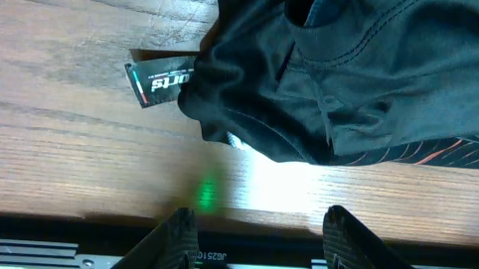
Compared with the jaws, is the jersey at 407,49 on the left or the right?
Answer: It's right for the jersey at 407,49.
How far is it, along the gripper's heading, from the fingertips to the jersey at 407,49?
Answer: 6.6 cm more.
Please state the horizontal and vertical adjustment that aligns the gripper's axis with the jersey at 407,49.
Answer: It's 6.4 cm to the right and 3.4 cm up.
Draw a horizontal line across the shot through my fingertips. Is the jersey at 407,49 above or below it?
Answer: The jersey at 407,49 appears above the fingertips in the shot.
